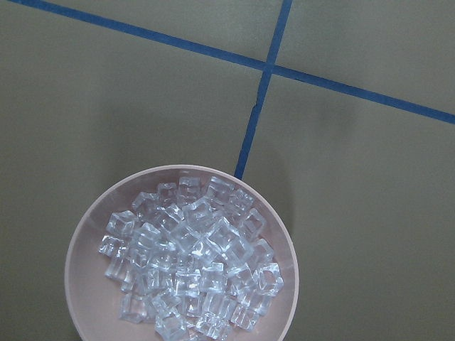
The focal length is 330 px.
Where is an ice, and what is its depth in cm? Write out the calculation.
Location: (124, 222)
Edges: (114, 235), (130, 211)
Size in pixels = √((130 - 114)² + (235 - 211)²) = 29 px
Physical size ≈ 2.8 cm
Distance from the camera = focal length × physical size / size in pixels = 330 × 2.8 / 29 = 31.9 cm
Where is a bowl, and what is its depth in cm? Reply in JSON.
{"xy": [94, 296], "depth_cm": 31.7}
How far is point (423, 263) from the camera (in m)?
0.378
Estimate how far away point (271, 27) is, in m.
0.368
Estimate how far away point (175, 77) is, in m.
0.372
